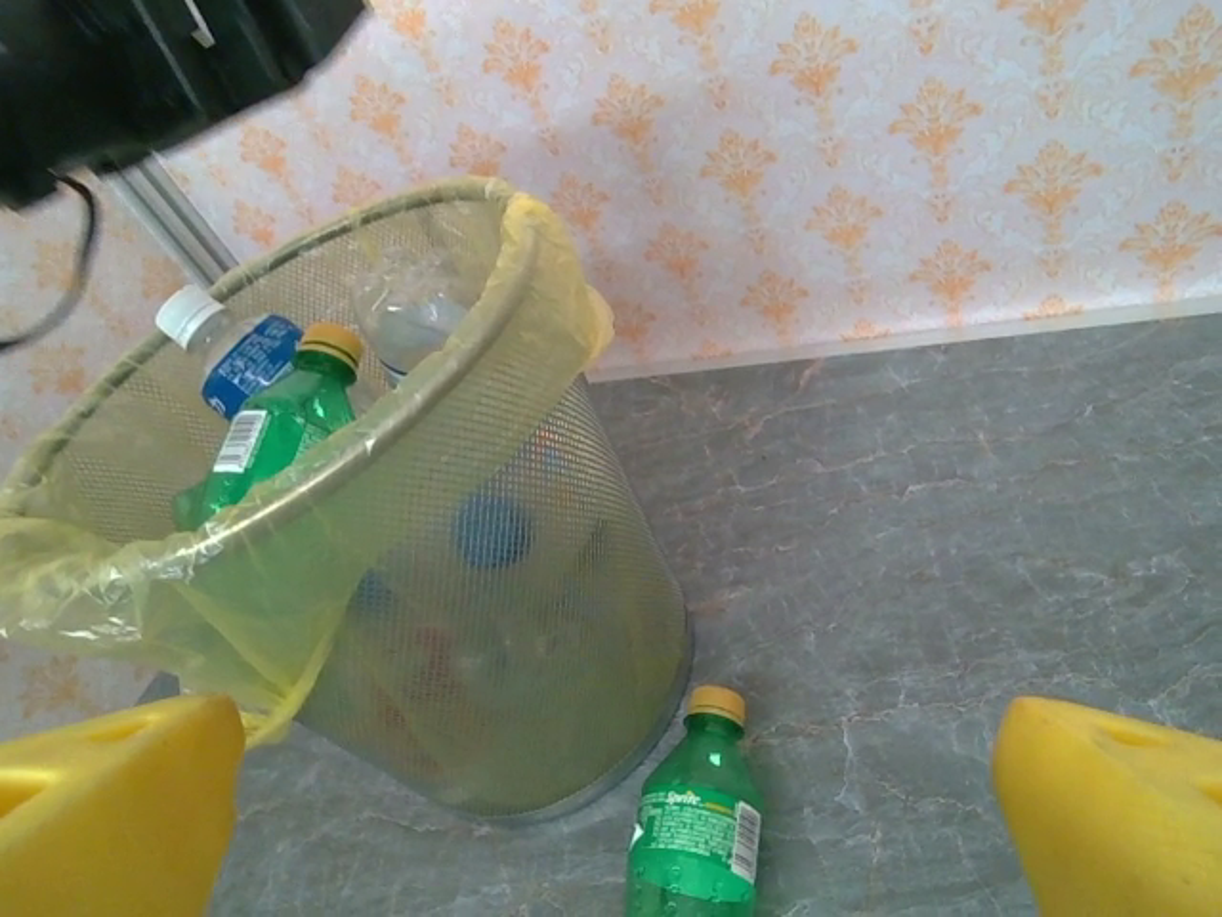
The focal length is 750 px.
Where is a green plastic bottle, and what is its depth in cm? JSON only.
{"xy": [694, 851], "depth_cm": 33.0}
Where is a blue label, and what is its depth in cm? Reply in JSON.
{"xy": [260, 358], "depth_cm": 38.6}
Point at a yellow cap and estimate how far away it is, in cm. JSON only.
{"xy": [711, 698], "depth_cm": 39.7}
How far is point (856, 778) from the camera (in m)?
0.383
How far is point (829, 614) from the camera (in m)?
0.456
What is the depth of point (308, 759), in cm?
52.8
